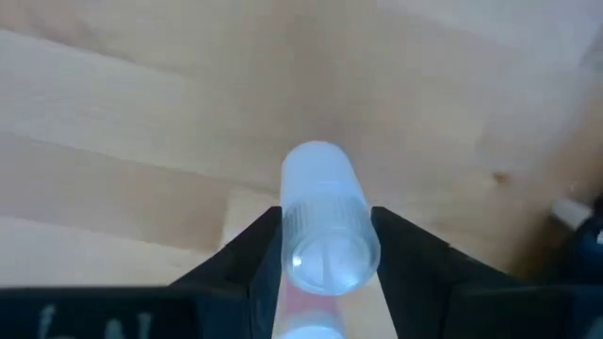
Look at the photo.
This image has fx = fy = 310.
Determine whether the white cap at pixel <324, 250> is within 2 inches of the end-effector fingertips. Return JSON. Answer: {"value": true}
